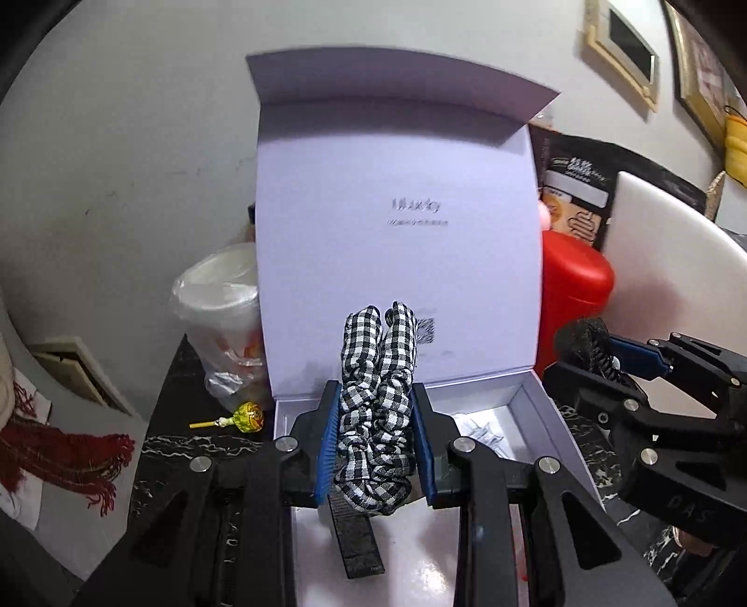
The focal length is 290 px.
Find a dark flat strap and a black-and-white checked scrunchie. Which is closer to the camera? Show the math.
Dark flat strap: at (355, 537), depth ≈ 15.1 cm
Black-and-white checked scrunchie: at (377, 411), depth ≈ 10.3 cm
Depths: 10.3 < 15.1
Closer: black-and-white checked scrunchie
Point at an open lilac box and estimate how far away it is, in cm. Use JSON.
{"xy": [537, 406], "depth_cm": 21.5}
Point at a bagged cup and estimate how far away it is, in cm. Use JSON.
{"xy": [220, 318], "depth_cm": 17.9}
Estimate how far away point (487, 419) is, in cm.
24.7
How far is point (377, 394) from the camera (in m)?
0.109
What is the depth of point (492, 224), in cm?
19.6
